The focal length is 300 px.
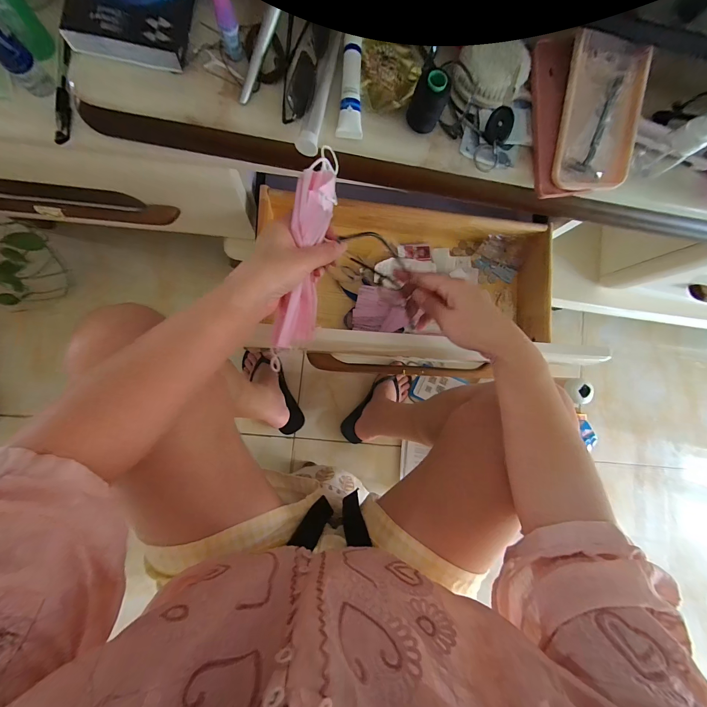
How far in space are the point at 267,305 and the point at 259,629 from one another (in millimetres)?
262

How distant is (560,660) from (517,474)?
5.42 inches

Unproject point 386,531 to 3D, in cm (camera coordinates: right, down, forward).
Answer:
(4.4, 23.7, 40.6)

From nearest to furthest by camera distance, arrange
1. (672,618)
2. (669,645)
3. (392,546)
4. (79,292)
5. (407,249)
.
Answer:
(669,645), (672,618), (392,546), (407,249), (79,292)

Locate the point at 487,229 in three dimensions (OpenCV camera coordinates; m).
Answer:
(0.252, -0.232, 0.572)

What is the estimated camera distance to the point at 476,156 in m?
0.355

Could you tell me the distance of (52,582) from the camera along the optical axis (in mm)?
173

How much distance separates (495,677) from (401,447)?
587 millimetres

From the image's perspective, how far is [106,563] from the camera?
211 millimetres

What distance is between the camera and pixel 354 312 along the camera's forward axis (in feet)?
1.888

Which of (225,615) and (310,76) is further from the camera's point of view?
(310,76)

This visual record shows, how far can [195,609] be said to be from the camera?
0.203 m

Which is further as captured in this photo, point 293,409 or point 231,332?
point 293,409

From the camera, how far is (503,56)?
0.324 meters

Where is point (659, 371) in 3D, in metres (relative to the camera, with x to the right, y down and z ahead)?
(0.890, 0.053, 0.885)

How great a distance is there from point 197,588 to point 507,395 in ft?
1.035

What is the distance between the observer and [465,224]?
0.589 meters

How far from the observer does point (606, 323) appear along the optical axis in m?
0.803

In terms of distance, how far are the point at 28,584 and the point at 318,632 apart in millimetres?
160

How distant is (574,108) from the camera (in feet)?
1.084

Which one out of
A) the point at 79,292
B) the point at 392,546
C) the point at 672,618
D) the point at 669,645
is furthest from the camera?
the point at 79,292

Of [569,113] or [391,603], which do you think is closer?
[391,603]

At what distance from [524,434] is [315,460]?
1.881 ft
